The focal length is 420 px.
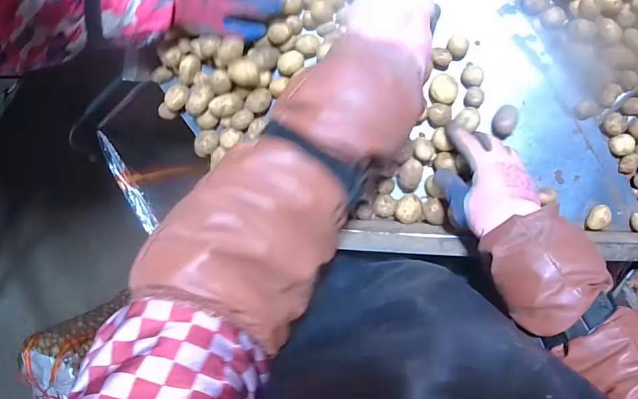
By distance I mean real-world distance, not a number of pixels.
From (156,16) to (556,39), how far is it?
484 mm

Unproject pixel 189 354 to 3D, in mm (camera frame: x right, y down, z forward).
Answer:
(-71, 82, 207)

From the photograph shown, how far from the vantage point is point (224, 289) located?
9.88 inches

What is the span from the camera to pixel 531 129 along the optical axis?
1.573 feet

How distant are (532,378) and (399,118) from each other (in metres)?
0.223

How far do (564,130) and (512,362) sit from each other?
0.372m

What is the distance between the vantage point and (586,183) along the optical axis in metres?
0.473

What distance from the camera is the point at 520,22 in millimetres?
448

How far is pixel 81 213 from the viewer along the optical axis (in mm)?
1438

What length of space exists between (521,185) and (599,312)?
0.154 meters

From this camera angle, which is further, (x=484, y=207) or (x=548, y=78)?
(x=548, y=78)

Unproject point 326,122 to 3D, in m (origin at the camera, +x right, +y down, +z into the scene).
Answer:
(0.005, -0.060, 0.322)

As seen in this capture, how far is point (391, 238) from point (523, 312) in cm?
18.1

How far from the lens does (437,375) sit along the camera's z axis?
8.07 inches

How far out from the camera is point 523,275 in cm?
33.4

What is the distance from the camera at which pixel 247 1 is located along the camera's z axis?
44.6 cm

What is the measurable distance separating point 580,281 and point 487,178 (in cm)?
13.9

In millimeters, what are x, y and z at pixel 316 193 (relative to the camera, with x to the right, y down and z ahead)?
(-2, -4, 301)

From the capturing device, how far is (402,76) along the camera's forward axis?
13.04 inches
